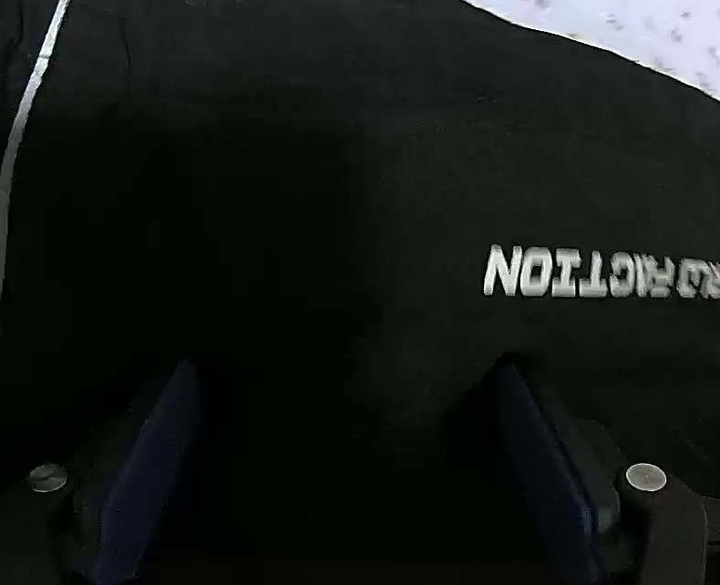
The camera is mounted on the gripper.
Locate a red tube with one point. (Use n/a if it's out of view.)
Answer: n/a
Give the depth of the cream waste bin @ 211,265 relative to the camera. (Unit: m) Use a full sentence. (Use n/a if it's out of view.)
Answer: n/a
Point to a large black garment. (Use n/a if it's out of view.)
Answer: 321,159
